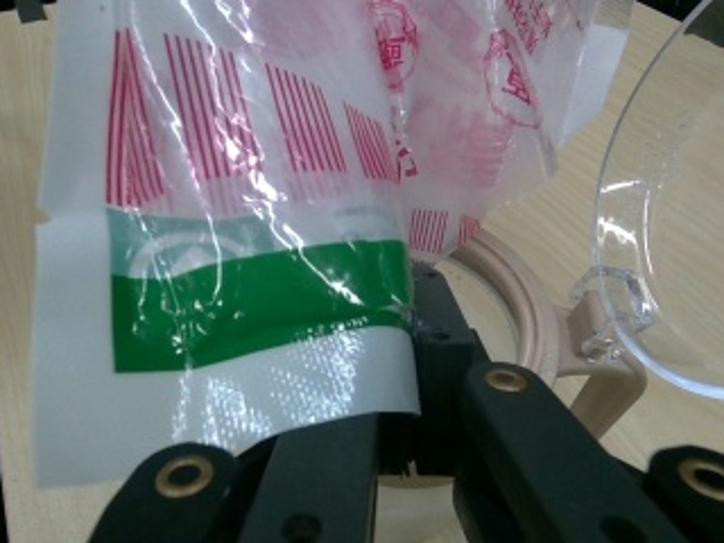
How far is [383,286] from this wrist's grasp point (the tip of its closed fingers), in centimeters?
3.3

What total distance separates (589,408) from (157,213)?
0.14 m

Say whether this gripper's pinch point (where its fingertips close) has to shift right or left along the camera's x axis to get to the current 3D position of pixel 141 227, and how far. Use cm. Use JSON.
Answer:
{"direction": "left", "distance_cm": 4.1}

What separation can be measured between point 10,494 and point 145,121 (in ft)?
0.58

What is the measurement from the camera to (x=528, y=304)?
0.13m

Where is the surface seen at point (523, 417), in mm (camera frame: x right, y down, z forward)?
(22, 20, 67)

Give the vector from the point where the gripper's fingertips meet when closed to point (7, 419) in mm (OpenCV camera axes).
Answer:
(-150, 54, 82)

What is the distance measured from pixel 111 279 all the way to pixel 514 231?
24.0 cm

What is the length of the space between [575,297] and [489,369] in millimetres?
64

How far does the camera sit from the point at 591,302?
0.12 metres

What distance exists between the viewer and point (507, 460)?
0.199ft

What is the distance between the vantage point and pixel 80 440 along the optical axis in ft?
0.24

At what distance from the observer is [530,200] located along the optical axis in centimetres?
29.8

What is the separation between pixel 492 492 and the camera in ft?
0.24

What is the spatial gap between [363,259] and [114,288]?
0.04 meters

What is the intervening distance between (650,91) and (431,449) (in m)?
0.10

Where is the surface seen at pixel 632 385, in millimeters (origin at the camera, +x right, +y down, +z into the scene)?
(71, 30, 131)

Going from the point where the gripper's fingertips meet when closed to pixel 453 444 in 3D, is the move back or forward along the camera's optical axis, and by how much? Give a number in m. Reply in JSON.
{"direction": "back", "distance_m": 0.033}

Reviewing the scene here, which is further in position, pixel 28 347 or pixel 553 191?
pixel 553 191

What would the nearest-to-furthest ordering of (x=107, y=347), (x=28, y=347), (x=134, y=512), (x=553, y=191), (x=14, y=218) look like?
(x=134, y=512)
(x=107, y=347)
(x=28, y=347)
(x=14, y=218)
(x=553, y=191)

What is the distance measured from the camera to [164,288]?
0.248 ft

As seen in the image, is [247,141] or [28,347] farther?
[28,347]

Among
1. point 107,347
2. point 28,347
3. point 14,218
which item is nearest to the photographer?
point 107,347

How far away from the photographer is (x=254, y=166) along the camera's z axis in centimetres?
7.7

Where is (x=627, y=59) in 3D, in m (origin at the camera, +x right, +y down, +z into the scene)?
(0.223, -0.178, 0.416)

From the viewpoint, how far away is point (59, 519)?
0.17 metres

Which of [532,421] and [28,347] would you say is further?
[28,347]
